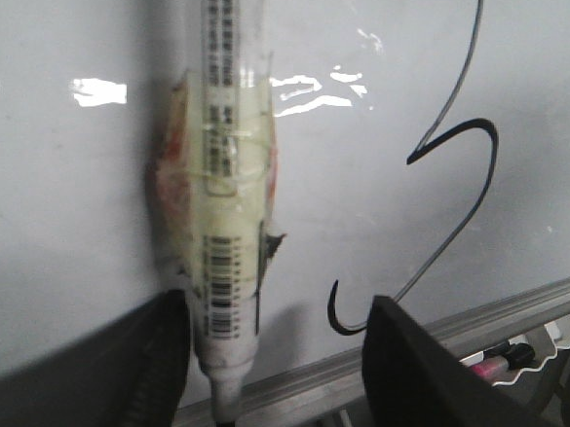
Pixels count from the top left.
**Camera distance of the spot at (408, 49)? Answer in a sentence.**
The spot at (408, 49) sits about 137 mm away.

**Range to the marker @ (227, 221)? Tell me briefly.**
96 mm, roughly.

**From this vantage point, how far off is the spot at (95, 259)? Answer in a sentence.**
The depth is 109 mm.

